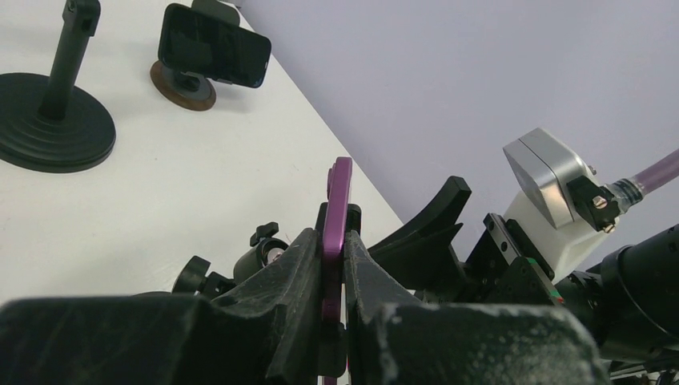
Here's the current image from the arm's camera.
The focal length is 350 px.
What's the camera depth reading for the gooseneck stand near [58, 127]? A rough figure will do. ~33cm
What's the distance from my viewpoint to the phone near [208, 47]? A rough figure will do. ~44cm
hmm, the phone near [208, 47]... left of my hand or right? left
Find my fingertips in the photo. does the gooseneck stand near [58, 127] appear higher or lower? higher
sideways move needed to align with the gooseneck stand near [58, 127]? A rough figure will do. left 27cm
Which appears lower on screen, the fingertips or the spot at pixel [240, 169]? the fingertips
